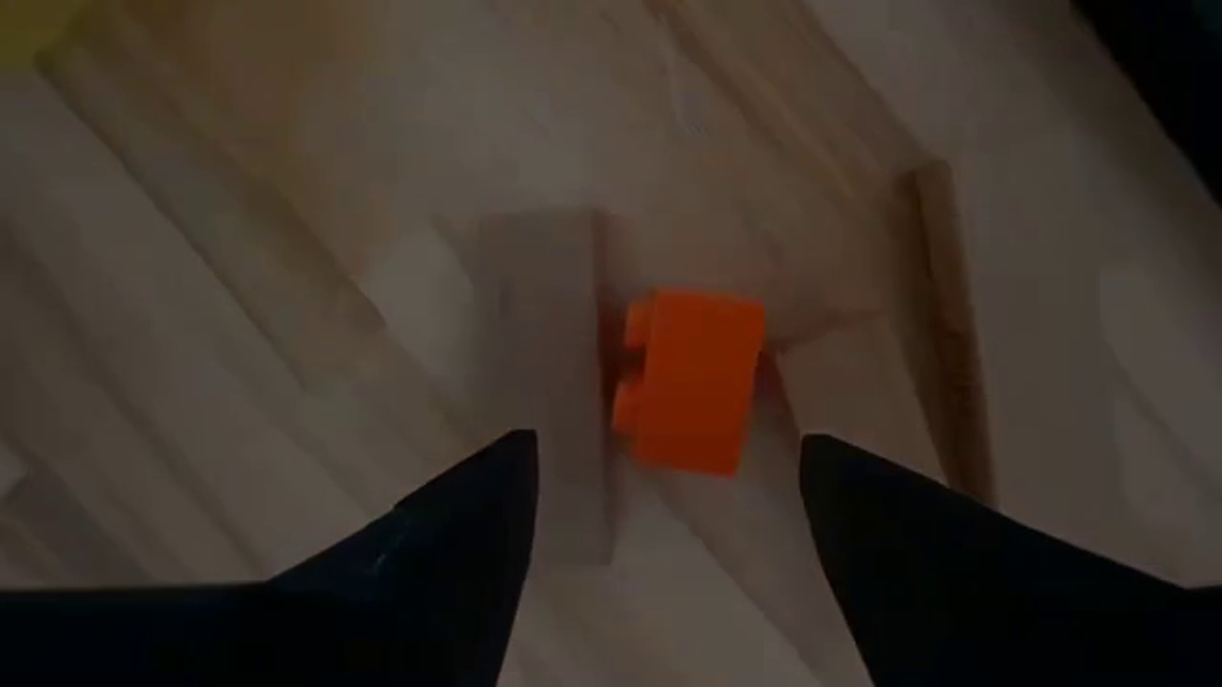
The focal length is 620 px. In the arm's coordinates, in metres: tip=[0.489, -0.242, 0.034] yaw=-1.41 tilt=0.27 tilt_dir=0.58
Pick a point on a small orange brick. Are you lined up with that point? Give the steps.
Small orange brick: at (692, 378)
Going straight down, the gripper lands at: (677, 445)
Offset right in the image ≈ 0.002 m
Offset up in the image ≈ 0.013 m
Image right, in the arm's axes = (cos(yaw), sin(yaw)) = (cos(-1.41), sin(-1.41)) = (0.160, -0.987)
Image up, in the arm's axes = (-sin(yaw), cos(yaw)) = (0.987, 0.160)
Move = offset right × image right + offset up × image up = 0.002 × (0.160, -0.987) + 0.013 × (0.987, 0.160) = (0.013, 0.000) m
Goal = tip + move = (0.489, -0.242) + (0.013, 0.000) = (0.502, -0.242) m
Distance to move = √(0.013² + 0.000²) = 0.013 m
Lined up (within 0.02 m)? 0.013 < 0.02, so yes
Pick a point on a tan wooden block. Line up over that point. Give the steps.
Tan wooden block: at (554, 382)
Going straight down, the gripper lands at: (677, 445)
Offset right in the image ≈ -0.027 m
Offset up in the image ≈ 0.008 m
Image right, in the arm's axes = (cos(yaw), sin(yaw)) = (cos(-1.41), sin(-1.41)) = (0.160, -0.987)
Image up, in the arm's axes = (-sin(yaw), cos(yaw)) = (0.987, 0.160)
Move = offset right × image right + offset up × image up = -0.027 × (0.160, -0.987) + 0.008 × (0.987, 0.160) = (0.004, 0.028) m
Goal = tip + move = (0.489, -0.242) + (0.004, 0.028) = (0.493, -0.214) m
Distance to move = √(0.004² + 0.028²) = 0.028 m
Lined up already (within 0.02 m)? 0.028 ≥ 0.02, so no
